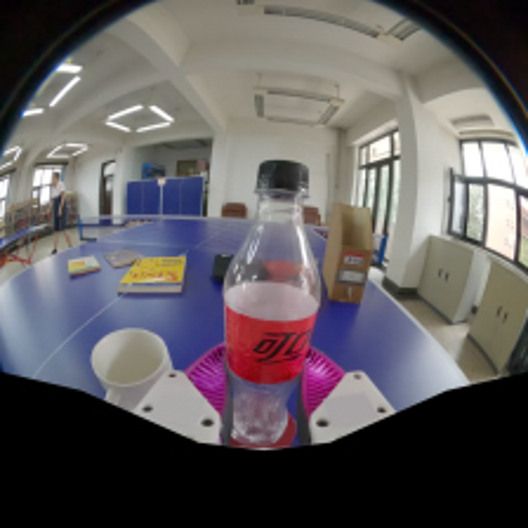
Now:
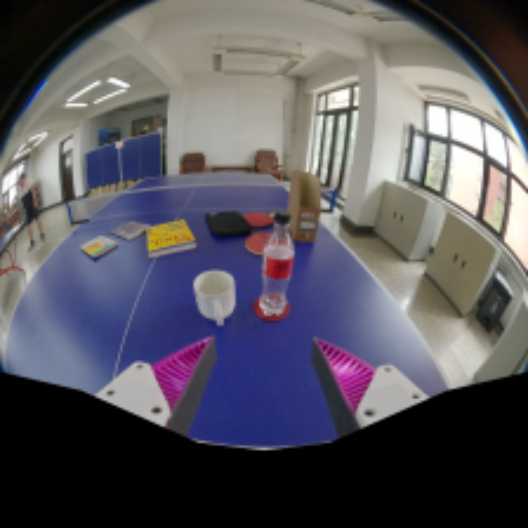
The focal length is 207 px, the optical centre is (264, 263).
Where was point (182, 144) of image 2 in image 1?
[225, 193]
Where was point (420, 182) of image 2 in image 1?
[463, 234]
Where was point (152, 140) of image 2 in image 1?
[194, 182]
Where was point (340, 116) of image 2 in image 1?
[382, 169]
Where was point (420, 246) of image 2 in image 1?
[464, 305]
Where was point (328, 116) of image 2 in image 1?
[370, 170]
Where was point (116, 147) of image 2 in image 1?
[159, 183]
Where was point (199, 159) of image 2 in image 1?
[240, 210]
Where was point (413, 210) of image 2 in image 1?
[459, 265]
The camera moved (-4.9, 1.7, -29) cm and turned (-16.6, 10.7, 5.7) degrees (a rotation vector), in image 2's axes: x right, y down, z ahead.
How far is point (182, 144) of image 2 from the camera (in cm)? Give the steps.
Same point in image 1: (225, 193)
Lens distortion: too large to triangulate
Estimated depth ≈ 506.9 cm
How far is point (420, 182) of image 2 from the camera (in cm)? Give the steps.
Same point in image 1: (463, 234)
Lens distortion: too large to triangulate
Estimated depth ≈ 273.1 cm
